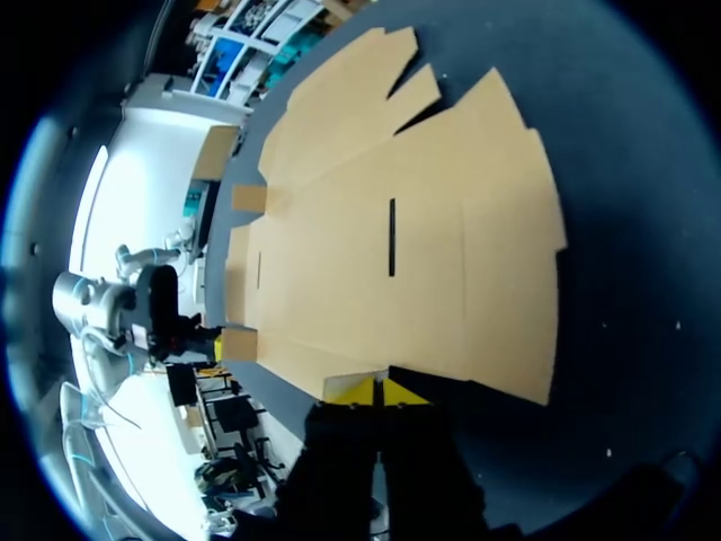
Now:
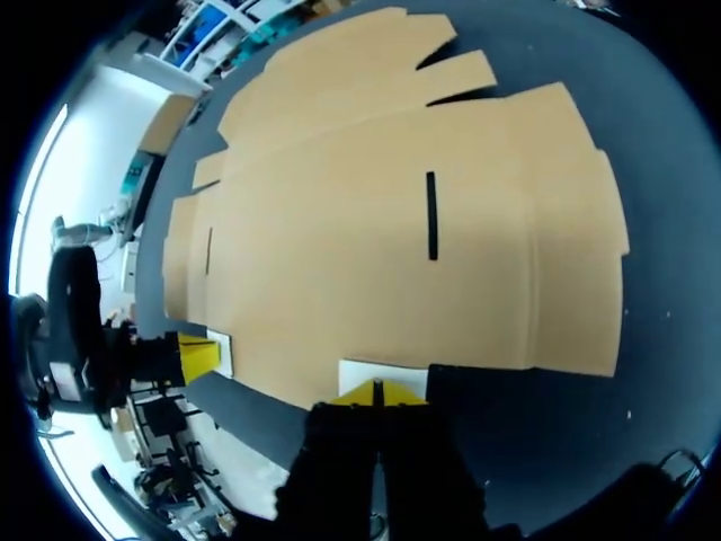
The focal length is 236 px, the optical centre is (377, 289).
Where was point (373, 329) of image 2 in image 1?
[353, 332]
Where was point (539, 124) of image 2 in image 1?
[491, 122]
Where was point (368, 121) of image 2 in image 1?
[354, 157]
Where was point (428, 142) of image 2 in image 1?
[392, 171]
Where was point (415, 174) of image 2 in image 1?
[382, 200]
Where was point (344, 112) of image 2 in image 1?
[339, 150]
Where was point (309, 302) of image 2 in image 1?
[317, 311]
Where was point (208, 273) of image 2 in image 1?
[259, 288]
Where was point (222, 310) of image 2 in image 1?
[267, 317]
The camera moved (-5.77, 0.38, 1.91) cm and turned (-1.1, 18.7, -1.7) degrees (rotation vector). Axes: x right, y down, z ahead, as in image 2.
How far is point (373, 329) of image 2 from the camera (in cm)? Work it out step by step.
In image 1: (353, 332)
Lens distortion: small
With the camera's turn undone = (353, 332) rotated by (1.1, -18.7, 1.7) degrees = (268, 329)
Disparity in x = 268 - 373 = -105 px
Pixels from centre = 268 - 377 = -109 px
Depth = (focal length * move right - pixels from centre * move ahead) / disparity = (236 * (-5.77) - (-109) * 1.91) / (-105) = (-1361.72 - (-208.19)) / (-105) = -1153.53 / (-105) = 11.0 cm
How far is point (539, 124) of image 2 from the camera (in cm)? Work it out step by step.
In image 1: (491, 122)
Lens distortion: too large to triangulate
Depth by eye ≈ 8.1 cm
